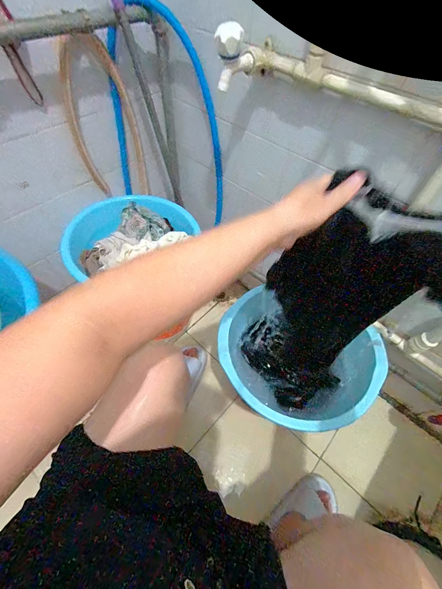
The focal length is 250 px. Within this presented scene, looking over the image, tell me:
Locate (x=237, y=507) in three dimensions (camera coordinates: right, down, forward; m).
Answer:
(0.046, 0.589, 0.704)

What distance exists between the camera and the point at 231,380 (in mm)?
550

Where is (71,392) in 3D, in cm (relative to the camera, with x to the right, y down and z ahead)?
(-12.5, 8.2, 21.3)

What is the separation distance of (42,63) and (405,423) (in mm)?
1320

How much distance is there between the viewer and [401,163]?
0.451m

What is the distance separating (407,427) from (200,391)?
2.195 ft

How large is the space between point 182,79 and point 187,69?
2.3 cm

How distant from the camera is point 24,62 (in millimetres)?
482

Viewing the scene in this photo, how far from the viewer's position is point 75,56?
534 millimetres

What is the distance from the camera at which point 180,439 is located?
80.3 cm

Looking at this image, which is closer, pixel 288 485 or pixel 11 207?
pixel 11 207

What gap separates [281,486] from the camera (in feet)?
2.503

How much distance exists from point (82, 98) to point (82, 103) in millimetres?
11

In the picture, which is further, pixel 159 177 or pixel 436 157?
pixel 159 177

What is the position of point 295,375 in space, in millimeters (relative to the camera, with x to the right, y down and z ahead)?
(179, 194, 612)

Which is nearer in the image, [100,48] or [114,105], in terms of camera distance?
[100,48]

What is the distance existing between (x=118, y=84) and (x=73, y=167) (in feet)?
0.768

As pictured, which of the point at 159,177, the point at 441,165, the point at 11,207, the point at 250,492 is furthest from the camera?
the point at 159,177

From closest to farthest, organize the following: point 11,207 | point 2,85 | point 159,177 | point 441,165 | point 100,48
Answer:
1. point 441,165
2. point 2,85
3. point 100,48
4. point 11,207
5. point 159,177

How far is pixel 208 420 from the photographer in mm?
837

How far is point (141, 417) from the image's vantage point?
0.409 m

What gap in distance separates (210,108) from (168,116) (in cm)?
16.8

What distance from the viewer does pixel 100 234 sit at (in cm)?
71.4
